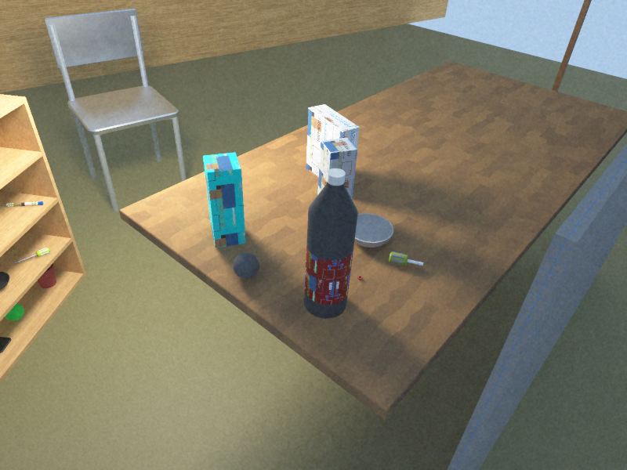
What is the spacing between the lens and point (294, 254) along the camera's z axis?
3.604 feet

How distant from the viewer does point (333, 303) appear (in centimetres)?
92.6

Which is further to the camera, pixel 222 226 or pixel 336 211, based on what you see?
pixel 222 226

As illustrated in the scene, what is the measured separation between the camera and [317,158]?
1330 mm

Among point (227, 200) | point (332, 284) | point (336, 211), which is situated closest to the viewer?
point (336, 211)

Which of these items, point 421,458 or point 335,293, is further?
point 421,458

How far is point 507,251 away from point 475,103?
36.17 inches

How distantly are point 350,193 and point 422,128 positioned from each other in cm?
64.1

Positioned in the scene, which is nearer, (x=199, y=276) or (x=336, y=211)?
(x=336, y=211)

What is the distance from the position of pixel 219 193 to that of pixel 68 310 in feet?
4.130

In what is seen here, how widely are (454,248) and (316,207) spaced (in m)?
0.473

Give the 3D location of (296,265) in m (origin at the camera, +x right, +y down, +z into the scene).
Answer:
(-0.038, 0.070, 1.069)

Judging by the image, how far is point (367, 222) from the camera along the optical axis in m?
1.183

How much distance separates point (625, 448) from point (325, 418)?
0.985m

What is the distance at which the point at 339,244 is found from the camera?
0.833 metres

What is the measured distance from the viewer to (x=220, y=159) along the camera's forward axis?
40.31 inches

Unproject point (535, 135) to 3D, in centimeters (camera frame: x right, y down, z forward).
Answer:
(77.1, -34.4, 165.0)

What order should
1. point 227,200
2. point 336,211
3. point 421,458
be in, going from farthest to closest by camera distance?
point 421,458 > point 227,200 > point 336,211

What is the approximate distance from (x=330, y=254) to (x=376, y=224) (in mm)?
361

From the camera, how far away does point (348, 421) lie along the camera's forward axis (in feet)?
5.223

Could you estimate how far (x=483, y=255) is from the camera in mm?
1126

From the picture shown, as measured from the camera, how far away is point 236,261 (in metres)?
1.002

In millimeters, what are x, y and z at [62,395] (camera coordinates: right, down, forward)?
(-855, 548, 1618)
